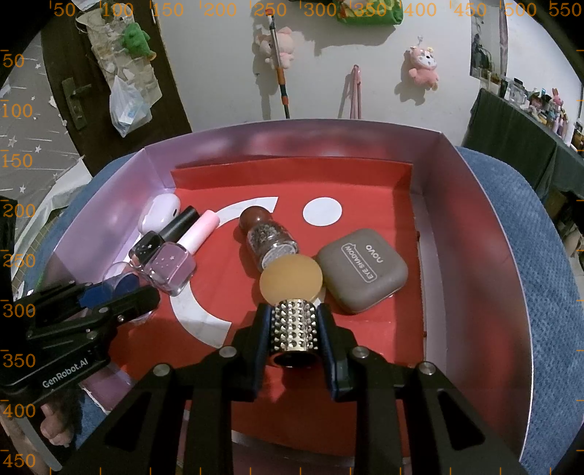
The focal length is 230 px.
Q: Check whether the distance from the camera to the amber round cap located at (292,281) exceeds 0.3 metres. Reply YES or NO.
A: NO
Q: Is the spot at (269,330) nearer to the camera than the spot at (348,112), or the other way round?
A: spot at (269,330)
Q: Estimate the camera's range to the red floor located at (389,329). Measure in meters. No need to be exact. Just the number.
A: 0.12
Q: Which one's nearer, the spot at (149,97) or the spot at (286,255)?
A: spot at (286,255)
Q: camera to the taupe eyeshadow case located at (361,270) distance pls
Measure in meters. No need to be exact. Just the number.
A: 0.12
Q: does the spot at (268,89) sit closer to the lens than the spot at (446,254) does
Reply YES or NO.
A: NO
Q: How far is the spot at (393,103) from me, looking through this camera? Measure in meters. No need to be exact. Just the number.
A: 0.95
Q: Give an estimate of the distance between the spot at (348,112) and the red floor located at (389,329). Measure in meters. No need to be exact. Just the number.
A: 1.30
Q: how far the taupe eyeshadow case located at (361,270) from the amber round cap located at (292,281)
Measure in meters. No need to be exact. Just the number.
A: 0.04
